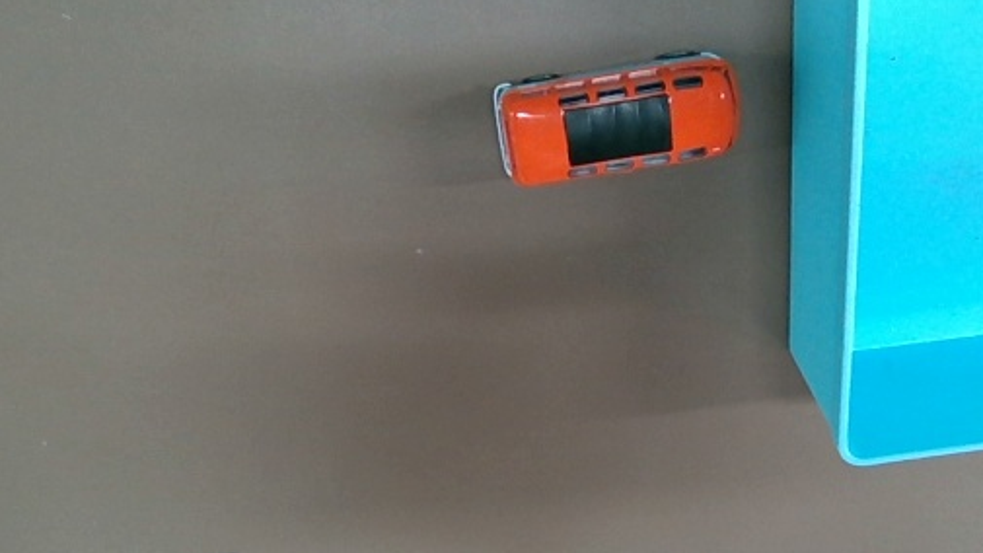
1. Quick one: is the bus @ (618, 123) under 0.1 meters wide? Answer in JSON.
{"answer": true}
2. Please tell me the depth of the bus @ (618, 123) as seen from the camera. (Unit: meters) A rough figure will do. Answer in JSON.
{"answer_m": 0.36}
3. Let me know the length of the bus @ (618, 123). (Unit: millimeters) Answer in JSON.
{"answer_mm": 116}
